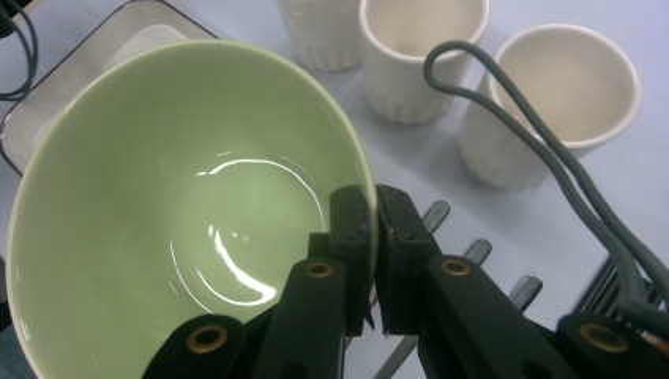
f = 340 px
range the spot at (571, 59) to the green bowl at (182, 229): 209 millimetres
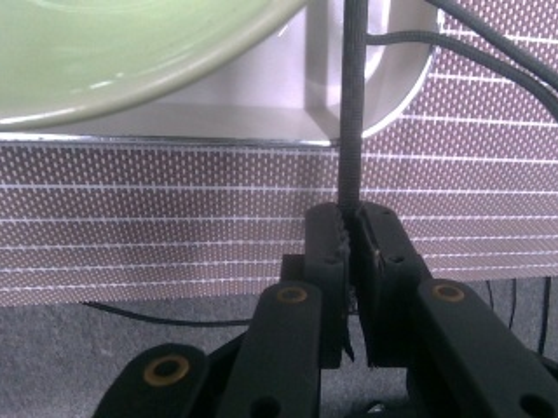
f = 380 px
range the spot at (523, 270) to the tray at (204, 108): 165 millimetres
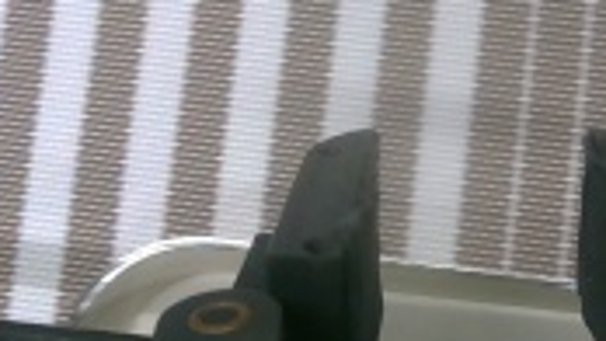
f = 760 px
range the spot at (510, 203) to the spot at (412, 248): 25 millimetres
